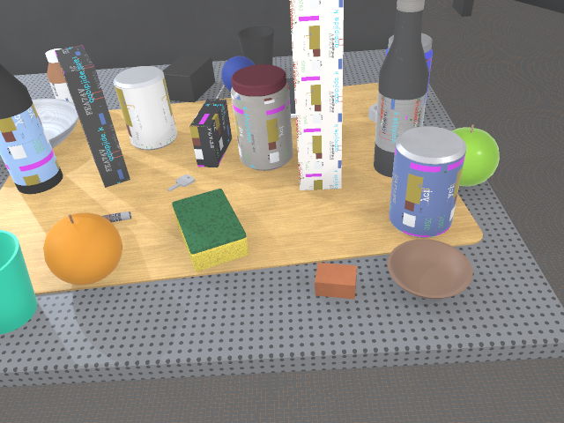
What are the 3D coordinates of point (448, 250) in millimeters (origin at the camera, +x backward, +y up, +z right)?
(-530, -43, 181)

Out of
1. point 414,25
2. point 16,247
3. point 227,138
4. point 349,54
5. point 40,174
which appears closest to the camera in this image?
point 16,247

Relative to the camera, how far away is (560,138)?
1.977m

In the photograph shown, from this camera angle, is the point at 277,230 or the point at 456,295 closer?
the point at 456,295

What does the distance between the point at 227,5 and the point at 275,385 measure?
2.877 ft

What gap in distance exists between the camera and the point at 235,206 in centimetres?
64.0

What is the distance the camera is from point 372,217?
0.605m

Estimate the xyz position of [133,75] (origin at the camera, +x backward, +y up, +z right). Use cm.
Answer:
(-72.4, 20.2, -22.0)

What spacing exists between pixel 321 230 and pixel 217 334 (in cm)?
18.4

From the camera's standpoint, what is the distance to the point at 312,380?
1202 millimetres

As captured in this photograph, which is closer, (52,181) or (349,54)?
(52,181)

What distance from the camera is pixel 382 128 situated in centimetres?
63.4

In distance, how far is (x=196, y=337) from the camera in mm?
483

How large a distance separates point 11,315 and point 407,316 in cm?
39.5

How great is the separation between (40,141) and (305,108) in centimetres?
36.8

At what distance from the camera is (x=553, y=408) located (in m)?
1.107

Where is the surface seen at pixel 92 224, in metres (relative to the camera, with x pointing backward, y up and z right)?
(-0.517, -0.014, -0.201)

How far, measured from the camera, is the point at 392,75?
58.4 cm

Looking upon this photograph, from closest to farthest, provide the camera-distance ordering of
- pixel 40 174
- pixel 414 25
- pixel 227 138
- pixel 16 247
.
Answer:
pixel 16 247 < pixel 414 25 < pixel 40 174 < pixel 227 138

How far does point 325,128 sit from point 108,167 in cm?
30.8

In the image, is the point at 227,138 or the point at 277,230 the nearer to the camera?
the point at 277,230

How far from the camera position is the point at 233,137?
0.780 meters

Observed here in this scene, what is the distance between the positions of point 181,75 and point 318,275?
20.30 inches
